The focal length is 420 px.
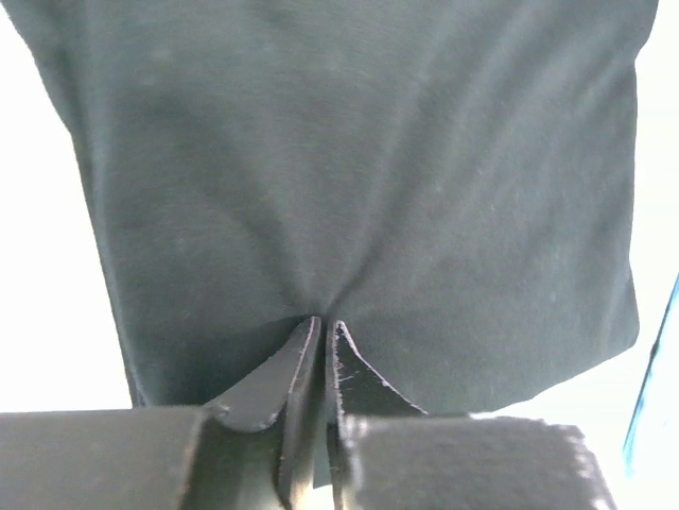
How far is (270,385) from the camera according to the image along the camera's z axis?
86 millimetres

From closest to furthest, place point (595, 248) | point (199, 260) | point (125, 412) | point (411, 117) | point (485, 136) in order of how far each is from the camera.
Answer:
point (125, 412) < point (199, 260) < point (411, 117) < point (485, 136) < point (595, 248)

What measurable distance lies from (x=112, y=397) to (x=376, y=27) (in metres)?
0.15

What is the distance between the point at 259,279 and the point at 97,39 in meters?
0.08

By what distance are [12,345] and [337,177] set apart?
108 mm

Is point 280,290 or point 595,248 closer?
point 280,290

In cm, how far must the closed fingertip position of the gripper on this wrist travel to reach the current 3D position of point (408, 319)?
4.6

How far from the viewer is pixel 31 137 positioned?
0.10 meters

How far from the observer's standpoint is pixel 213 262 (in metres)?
0.13

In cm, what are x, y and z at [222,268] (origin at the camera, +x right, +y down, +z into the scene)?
(-3.9, 0.3, 13.0)

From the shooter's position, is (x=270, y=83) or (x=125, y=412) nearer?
(x=125, y=412)

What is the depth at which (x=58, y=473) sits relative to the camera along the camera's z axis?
0.03 m

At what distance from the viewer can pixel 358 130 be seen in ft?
0.47

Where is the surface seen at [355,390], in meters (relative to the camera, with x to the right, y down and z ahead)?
(0.002, 0.027, 0.083)

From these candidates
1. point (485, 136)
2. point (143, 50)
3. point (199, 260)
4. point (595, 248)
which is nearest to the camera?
point (143, 50)

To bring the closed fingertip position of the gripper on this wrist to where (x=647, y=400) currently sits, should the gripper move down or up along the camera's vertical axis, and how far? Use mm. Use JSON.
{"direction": "down", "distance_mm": 111}

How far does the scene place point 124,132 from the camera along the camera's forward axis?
0.11 metres

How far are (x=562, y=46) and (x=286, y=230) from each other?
161mm

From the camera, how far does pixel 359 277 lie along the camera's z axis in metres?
0.16

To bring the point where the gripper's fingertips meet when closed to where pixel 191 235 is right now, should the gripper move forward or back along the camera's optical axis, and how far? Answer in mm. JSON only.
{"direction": "back", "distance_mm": 24}

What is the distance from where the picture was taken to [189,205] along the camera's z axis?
0.401 ft

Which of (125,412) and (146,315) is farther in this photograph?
(146,315)

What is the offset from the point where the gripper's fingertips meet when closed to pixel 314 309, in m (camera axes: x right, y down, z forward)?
(-0.003, -0.006, 0.000)

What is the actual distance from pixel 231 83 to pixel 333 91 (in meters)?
0.03

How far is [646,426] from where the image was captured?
400 mm

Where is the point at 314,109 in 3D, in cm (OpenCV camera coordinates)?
(-1.0, -4.8, 13.4)

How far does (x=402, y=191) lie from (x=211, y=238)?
0.07m
